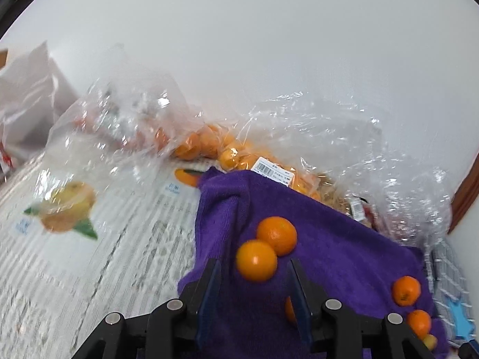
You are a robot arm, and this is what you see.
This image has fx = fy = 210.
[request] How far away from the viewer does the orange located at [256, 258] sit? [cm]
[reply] 16.1 cm.
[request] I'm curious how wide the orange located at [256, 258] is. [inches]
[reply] 1.3 in.
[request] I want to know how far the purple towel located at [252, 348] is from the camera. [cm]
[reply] 12.5 cm.
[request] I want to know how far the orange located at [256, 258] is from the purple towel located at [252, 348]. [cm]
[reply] 6.9 cm.
